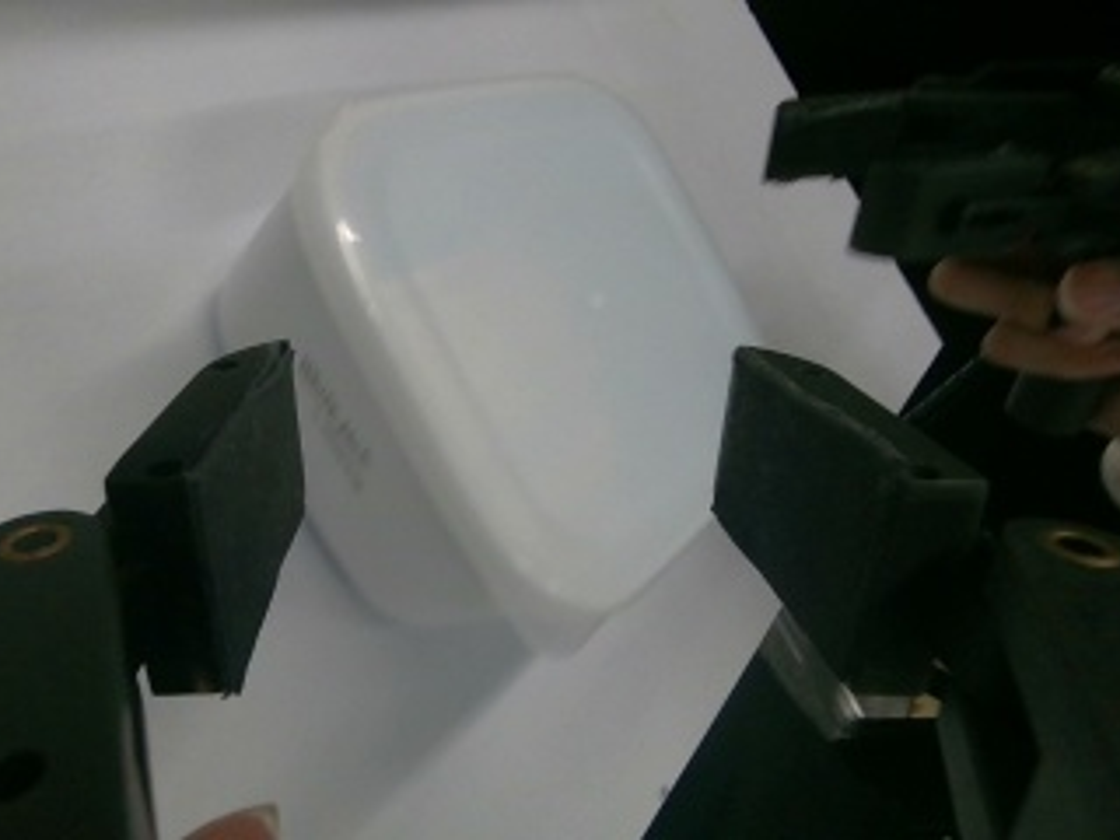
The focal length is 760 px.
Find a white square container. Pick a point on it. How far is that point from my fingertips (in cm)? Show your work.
Where the fingertips would meet: at (495, 387), depth ≈ 10.8 cm
White square container: at (481, 271), depth ≈ 15.3 cm
Forward = object depth − fingertip depth = 15.3 − 10.8 = 4.5 cm
Right of the fingertips ≈ -0.1 cm
Down from the fingertips ≈ -2.5 cm
Total distance = √(forward² + right² + down²) = √(4.5² + (-0.1)² + (-2.5)²) = 5.1 cm
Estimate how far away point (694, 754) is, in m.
0.241
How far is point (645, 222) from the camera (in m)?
0.197
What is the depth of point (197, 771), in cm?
15.0
